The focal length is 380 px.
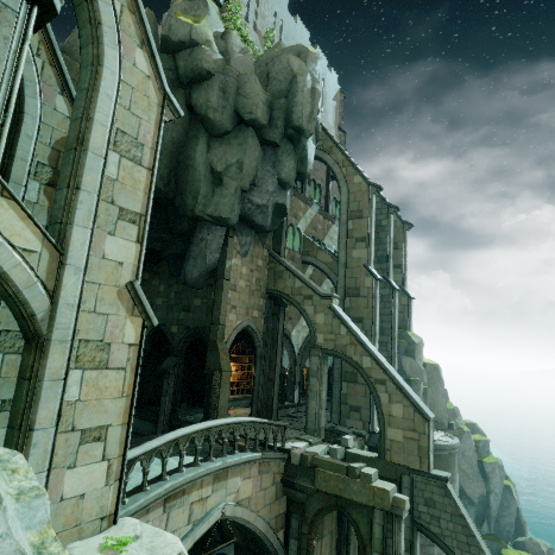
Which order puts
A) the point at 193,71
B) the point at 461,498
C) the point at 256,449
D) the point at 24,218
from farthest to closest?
the point at 461,498, the point at 193,71, the point at 256,449, the point at 24,218

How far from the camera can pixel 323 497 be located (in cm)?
1577

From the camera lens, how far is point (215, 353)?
778 inches

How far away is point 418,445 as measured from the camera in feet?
58.9

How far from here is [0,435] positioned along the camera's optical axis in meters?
10.7

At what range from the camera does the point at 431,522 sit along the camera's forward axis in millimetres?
17165

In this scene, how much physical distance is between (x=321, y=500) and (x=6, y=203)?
1525 centimetres

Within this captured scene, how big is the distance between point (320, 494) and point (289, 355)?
10928mm

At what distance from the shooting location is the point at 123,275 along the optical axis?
31.2 ft

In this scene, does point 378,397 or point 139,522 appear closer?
point 139,522

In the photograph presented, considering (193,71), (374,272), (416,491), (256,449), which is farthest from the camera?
(374,272)

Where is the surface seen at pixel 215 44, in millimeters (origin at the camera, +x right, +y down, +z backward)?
(-3492, -13106, -20649)

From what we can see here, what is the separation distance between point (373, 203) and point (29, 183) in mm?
20560

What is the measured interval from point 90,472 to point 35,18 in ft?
29.2

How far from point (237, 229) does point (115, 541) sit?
15732 mm

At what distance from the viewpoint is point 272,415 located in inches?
878

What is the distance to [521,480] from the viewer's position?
79.2m

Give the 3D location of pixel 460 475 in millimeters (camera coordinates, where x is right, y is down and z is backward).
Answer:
(13574, 14738, -29921)

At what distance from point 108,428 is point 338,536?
49.1 ft

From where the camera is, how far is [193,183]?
19977 mm

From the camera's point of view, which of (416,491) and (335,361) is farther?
(335,361)

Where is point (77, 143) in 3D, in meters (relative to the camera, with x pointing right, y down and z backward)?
(-4.73, -3.19, -8.60)

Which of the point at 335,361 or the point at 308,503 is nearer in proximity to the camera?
the point at 308,503
